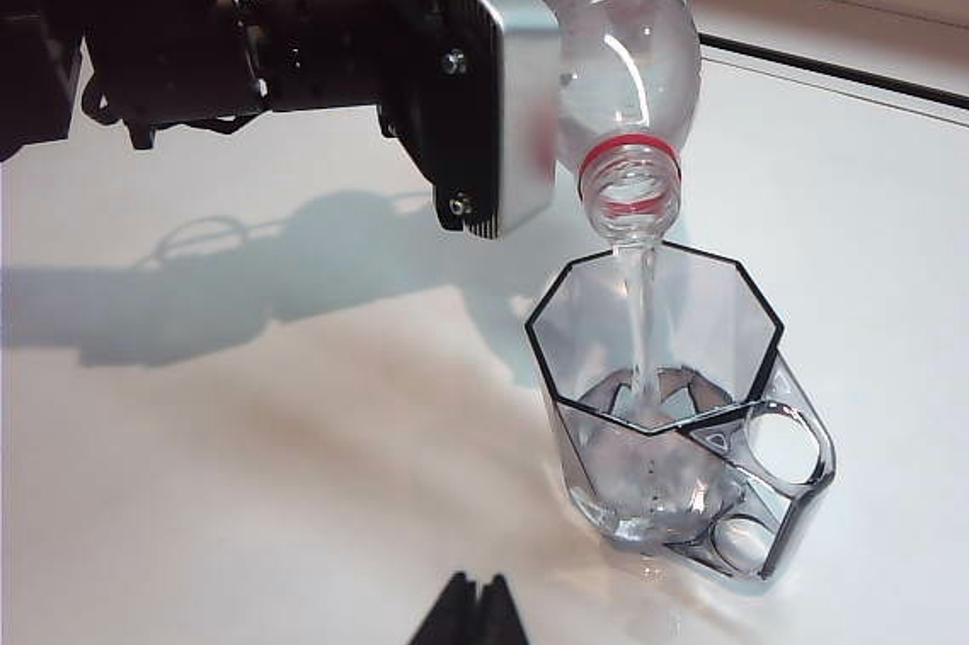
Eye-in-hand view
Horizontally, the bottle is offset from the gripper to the right.
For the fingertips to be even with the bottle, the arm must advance 189mm.
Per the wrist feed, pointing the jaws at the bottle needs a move up.
